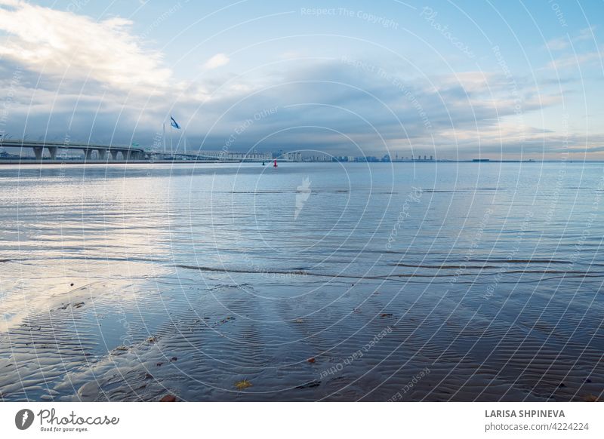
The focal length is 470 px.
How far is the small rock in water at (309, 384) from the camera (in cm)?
754.3
